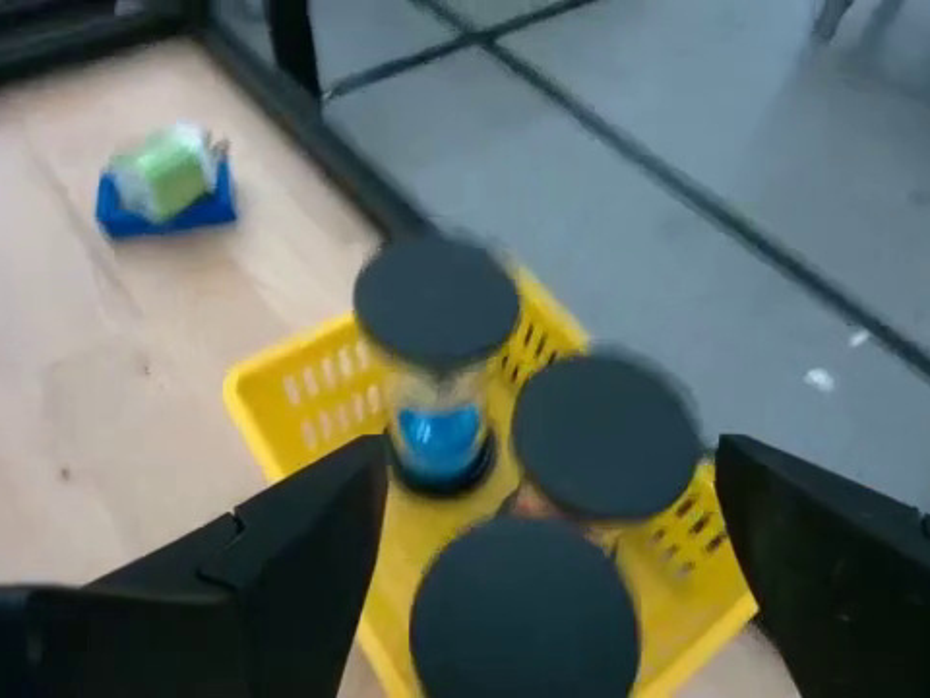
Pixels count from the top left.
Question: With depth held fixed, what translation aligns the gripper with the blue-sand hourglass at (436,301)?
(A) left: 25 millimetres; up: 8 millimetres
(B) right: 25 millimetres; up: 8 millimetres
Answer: A

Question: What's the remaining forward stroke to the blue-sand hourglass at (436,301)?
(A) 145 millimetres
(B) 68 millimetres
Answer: B

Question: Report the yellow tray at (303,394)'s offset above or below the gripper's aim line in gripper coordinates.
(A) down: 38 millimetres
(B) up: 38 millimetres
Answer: A

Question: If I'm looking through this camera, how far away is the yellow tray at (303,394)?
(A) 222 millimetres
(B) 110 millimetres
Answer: A

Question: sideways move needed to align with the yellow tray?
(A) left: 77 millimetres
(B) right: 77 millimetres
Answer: A

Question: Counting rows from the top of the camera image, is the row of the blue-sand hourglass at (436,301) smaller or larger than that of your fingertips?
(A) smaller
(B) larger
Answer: A

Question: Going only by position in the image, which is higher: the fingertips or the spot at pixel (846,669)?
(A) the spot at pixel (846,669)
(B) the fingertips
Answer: B

